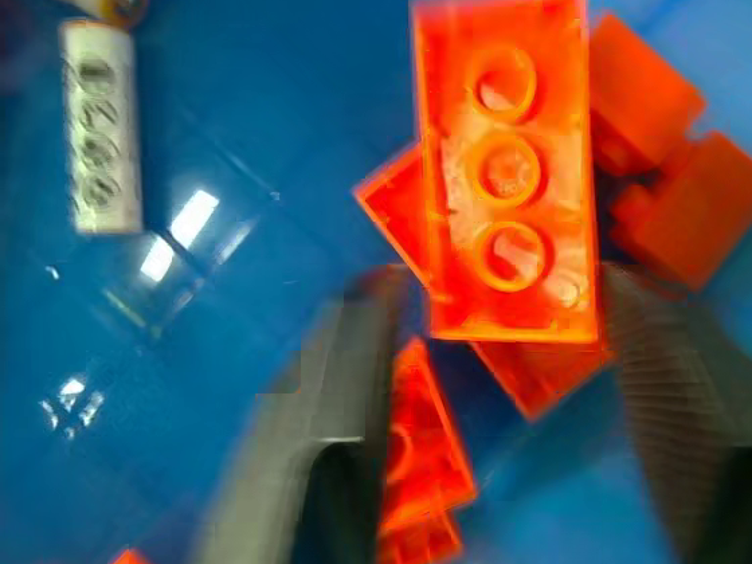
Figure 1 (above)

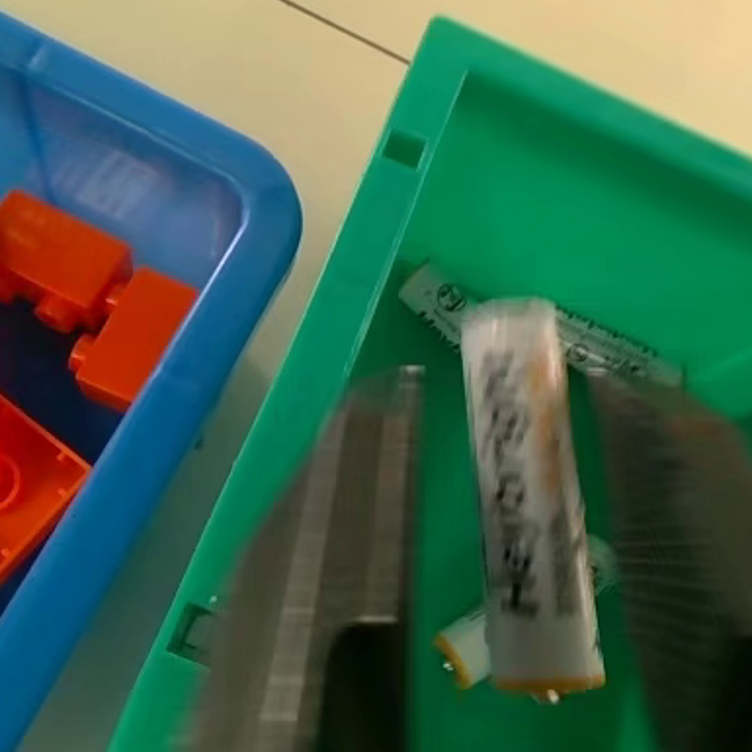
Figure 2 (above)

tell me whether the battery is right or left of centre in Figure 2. Right.
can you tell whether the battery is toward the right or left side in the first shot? Left.
